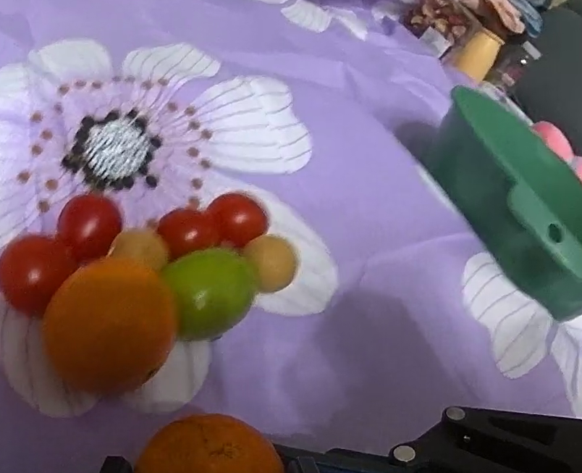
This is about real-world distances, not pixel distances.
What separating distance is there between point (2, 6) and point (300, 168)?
28.9cm

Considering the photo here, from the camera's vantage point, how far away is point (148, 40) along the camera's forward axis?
296 mm

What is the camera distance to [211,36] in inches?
14.25

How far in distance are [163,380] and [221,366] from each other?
0.025 meters

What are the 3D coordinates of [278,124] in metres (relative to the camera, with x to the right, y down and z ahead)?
(-0.006, -0.068, 0.266)

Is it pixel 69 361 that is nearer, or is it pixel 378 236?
pixel 69 361

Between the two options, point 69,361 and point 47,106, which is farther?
point 47,106

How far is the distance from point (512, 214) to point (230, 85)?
17.8 cm

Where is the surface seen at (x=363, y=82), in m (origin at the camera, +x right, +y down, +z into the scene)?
(0.071, -0.147, 0.400)

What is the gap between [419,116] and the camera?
423mm

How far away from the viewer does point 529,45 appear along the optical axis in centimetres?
74.4

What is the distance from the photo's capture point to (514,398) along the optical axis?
21.0 cm

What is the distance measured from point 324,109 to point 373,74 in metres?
0.172

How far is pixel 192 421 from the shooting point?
106 millimetres

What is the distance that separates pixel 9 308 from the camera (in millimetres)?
131

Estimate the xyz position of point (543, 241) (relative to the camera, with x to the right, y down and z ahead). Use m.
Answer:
(0.143, -0.006, 0.225)

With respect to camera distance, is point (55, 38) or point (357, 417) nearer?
point (357, 417)

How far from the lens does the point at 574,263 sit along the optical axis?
0.736 feet

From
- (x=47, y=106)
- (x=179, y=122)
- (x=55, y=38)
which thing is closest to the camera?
(x=47, y=106)

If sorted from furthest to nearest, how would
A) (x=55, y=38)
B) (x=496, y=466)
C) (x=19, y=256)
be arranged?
(x=55, y=38), (x=19, y=256), (x=496, y=466)

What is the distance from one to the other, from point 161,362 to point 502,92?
2.928 feet

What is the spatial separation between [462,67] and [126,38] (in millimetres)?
692

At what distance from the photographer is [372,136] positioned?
296 millimetres
